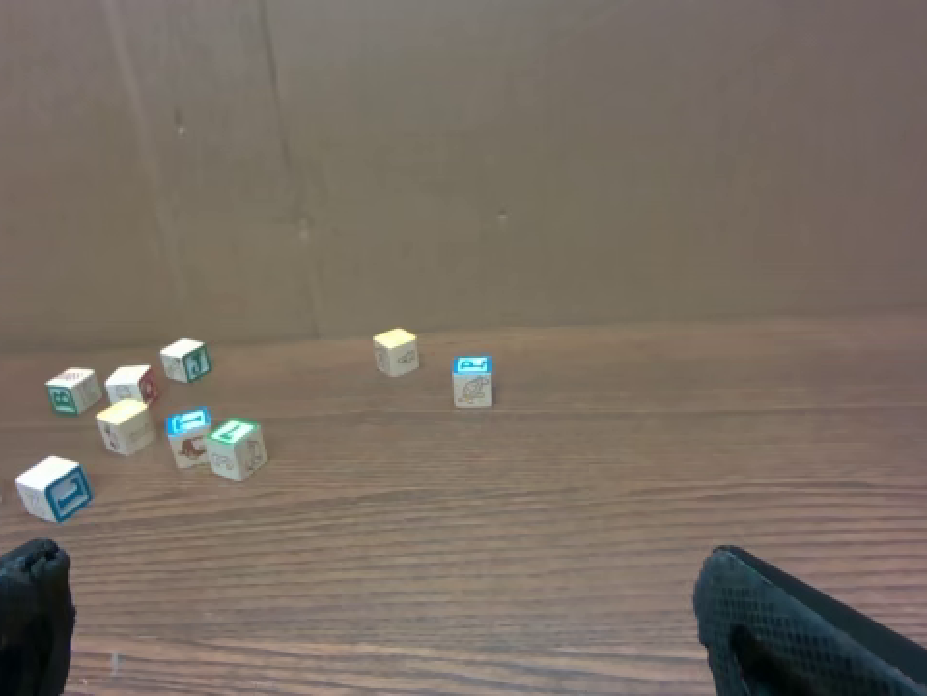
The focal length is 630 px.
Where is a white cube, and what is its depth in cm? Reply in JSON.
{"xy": [53, 486], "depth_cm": 41.1}
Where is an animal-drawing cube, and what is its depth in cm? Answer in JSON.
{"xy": [186, 424], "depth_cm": 45.6}
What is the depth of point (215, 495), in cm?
42.7
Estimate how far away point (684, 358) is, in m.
0.53
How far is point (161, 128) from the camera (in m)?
0.59
